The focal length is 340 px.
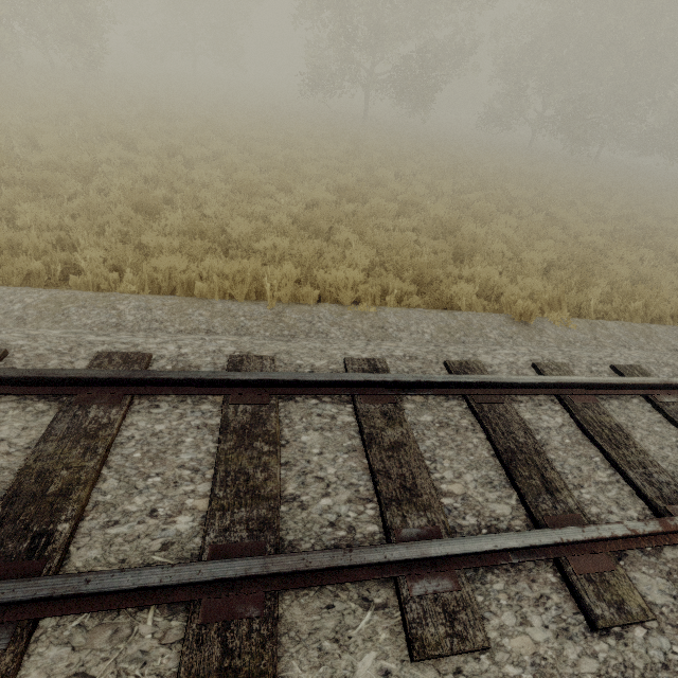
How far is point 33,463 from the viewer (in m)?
2.36

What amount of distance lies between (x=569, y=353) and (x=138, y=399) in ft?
17.4

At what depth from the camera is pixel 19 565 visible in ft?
6.25

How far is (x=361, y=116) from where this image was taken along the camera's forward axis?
30.2 meters

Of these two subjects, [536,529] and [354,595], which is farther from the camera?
[536,529]

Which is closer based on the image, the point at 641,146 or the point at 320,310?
the point at 320,310

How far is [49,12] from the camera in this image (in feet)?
58.3

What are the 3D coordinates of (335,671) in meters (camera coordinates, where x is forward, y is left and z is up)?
(1.82, 0.02, -1.78)

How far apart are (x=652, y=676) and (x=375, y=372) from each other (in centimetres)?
276

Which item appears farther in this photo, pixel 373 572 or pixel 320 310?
pixel 320 310

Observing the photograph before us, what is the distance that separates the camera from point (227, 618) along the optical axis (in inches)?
73.5

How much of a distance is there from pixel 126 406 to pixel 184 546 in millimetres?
1293

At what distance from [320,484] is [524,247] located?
28.8 ft

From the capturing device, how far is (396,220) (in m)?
8.85

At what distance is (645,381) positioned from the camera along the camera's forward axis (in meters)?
4.01

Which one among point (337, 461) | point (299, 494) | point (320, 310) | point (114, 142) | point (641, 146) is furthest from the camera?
point (641, 146)

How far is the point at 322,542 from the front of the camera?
7.55 feet

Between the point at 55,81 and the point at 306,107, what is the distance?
58.2 ft

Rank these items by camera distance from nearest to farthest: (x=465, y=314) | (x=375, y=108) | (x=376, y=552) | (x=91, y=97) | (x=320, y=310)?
(x=376, y=552), (x=320, y=310), (x=465, y=314), (x=91, y=97), (x=375, y=108)

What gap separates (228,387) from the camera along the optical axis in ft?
10.3

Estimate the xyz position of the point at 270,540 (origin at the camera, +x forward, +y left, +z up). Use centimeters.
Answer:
(221, 45, -132)

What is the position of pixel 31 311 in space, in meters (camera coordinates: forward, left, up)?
(3.86, 3.50, 0.31)
